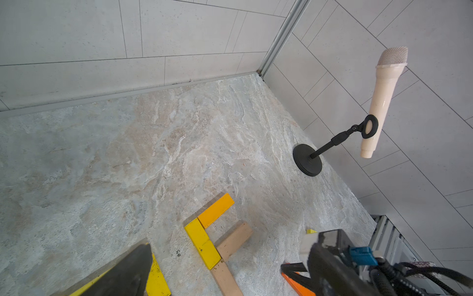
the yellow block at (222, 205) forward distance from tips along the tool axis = 22.6 cm
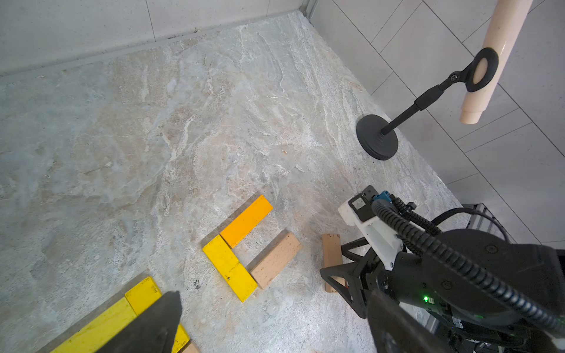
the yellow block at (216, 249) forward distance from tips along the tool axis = 14.8 cm
